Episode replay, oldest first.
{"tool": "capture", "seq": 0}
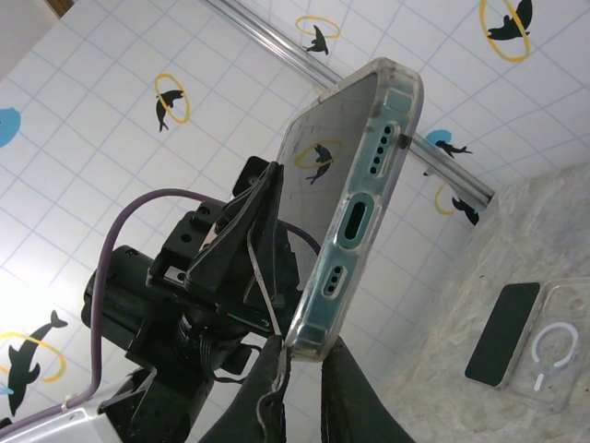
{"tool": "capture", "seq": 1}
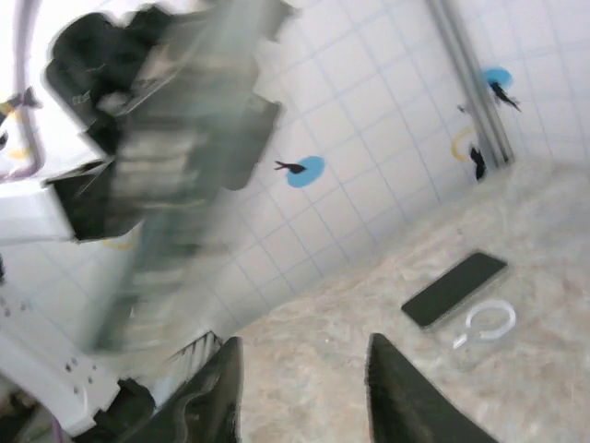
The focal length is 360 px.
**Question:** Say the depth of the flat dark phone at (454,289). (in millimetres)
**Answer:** 489mm

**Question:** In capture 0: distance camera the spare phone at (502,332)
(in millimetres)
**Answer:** 460mm

